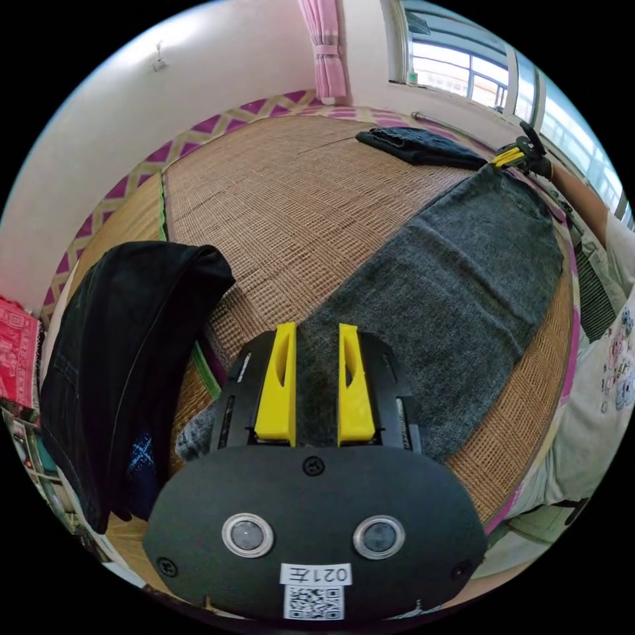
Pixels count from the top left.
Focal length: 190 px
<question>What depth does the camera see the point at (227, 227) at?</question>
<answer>32.4 cm</answer>
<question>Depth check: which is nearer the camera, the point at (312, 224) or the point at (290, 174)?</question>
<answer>The point at (312, 224)</answer>
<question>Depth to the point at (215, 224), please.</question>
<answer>33.7 cm</answer>
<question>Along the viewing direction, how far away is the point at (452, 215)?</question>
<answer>27.9 cm</answer>
